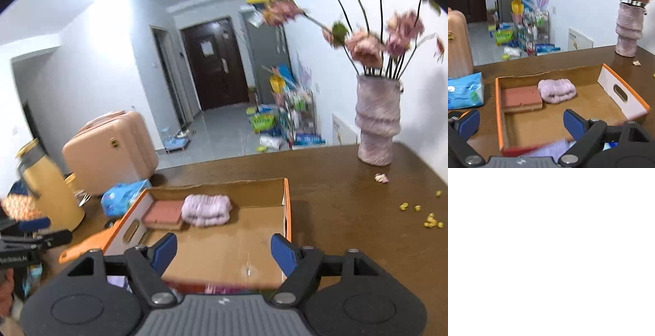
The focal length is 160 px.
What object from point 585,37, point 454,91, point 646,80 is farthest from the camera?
point 585,37

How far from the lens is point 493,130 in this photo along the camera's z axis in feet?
1.167

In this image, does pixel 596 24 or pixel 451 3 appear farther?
pixel 451 3

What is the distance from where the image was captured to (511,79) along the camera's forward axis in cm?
42.9

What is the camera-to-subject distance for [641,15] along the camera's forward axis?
59.6cm

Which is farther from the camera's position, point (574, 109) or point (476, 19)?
point (476, 19)

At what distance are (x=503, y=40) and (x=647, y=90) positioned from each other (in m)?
2.570

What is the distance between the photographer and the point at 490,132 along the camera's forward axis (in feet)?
1.154

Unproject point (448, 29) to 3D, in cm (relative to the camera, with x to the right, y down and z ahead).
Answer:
(-28.3, -15.2, 37.4)

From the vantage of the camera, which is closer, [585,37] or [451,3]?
[585,37]

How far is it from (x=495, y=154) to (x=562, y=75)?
0.278 m

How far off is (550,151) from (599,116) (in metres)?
0.206

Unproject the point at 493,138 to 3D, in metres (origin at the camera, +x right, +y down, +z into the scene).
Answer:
(-0.125, 0.124, 0.337)

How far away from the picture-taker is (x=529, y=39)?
2230mm

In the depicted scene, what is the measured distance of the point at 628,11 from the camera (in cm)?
60.1

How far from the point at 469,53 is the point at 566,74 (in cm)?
30.1

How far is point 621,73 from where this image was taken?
0.595 meters

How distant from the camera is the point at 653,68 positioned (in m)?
0.633

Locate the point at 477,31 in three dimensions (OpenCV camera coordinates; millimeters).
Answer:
(-1719, -1235, 3458)

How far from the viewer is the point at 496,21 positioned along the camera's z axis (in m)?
3.169

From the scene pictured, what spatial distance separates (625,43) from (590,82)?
327 millimetres

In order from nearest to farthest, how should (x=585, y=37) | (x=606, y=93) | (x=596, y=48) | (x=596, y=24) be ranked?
(x=606, y=93)
(x=596, y=48)
(x=596, y=24)
(x=585, y=37)

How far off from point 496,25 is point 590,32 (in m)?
2.393
